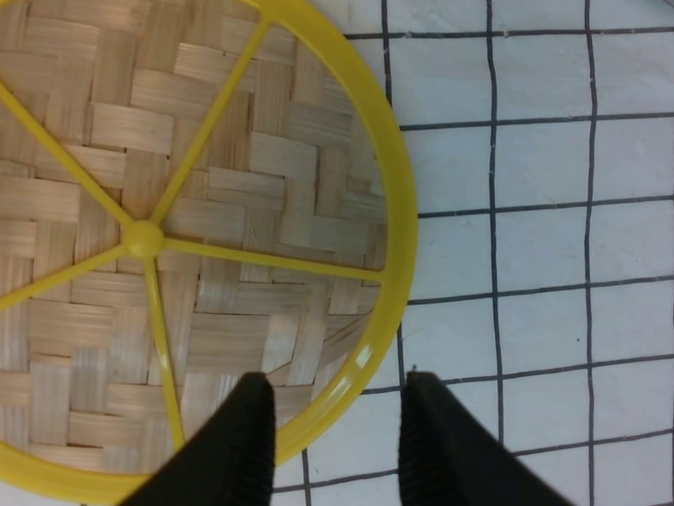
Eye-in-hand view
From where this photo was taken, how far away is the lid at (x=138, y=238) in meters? 0.216 m
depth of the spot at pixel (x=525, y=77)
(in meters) 0.290 m
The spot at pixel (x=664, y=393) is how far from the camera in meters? 0.324 m
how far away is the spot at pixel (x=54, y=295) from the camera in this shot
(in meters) 0.227 m
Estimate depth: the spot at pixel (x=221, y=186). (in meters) 0.237 m
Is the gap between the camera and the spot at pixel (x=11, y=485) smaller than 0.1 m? no
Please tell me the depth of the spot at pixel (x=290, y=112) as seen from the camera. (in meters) 0.248 m
